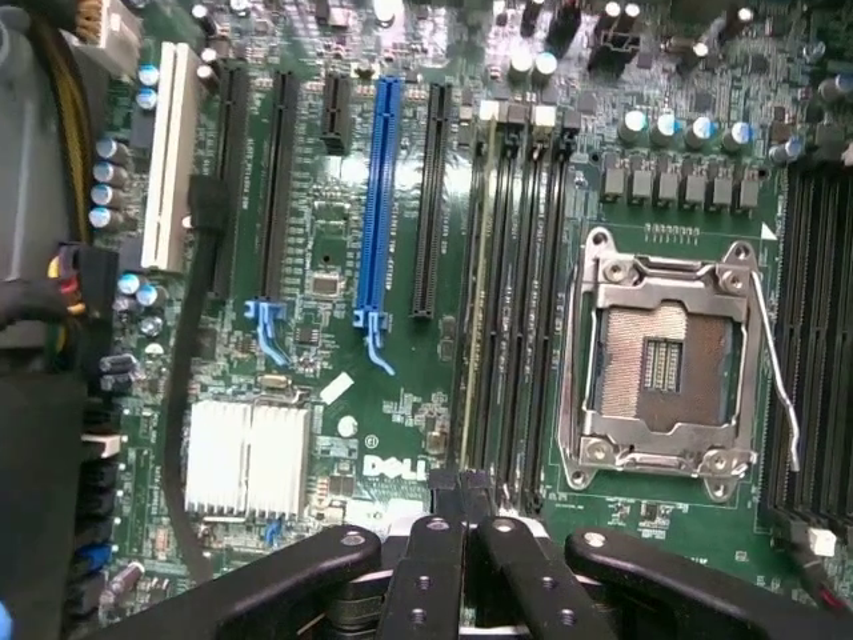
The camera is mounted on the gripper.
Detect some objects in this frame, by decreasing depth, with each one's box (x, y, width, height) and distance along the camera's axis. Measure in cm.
1. green motherboard: [109, 0, 711, 619]; 21.0 cm
2. silver CPU socket: [558, 228, 204, 273]; 20.7 cm
3. silver heatsink: [185, 400, 124, 117]; 20.3 cm
4. black cable: [161, 176, 68, 407]; 18.8 cm
5. black cable: [790, 545, 63, 71]; 18.7 cm
6. black cable: [28, 7, 67, 236]; 18.3 cm

